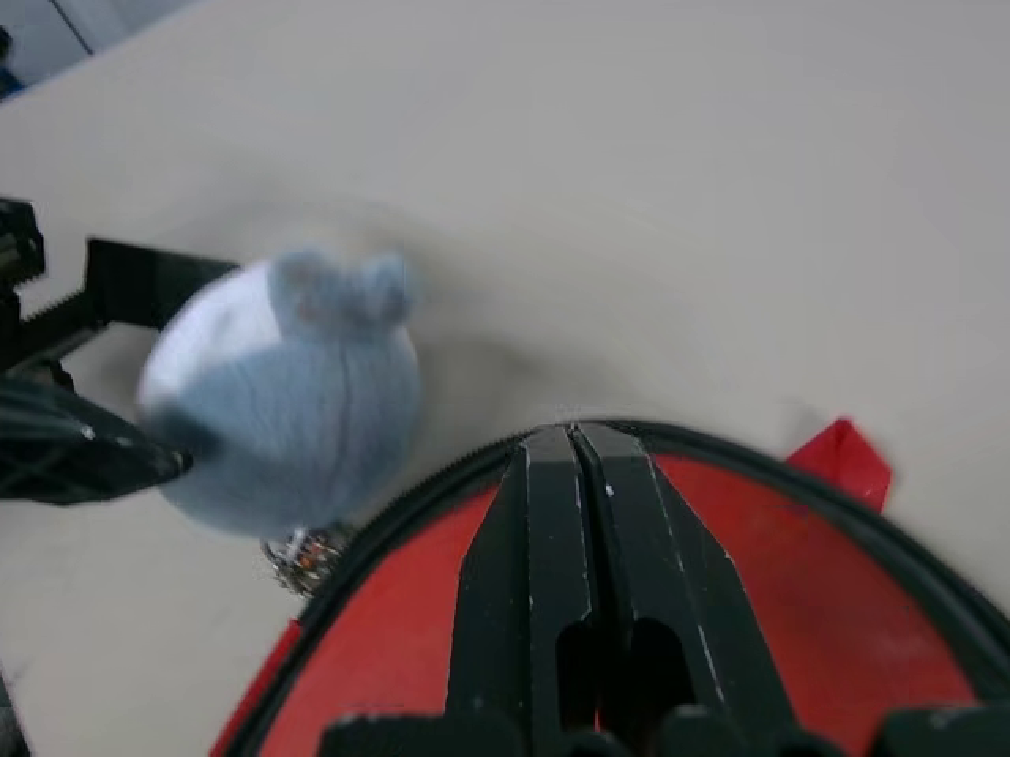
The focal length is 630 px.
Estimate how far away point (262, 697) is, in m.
0.15
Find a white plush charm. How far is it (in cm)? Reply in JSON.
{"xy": [281, 379], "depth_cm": 15.4}
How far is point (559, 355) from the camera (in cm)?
21.3
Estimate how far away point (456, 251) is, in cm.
25.7
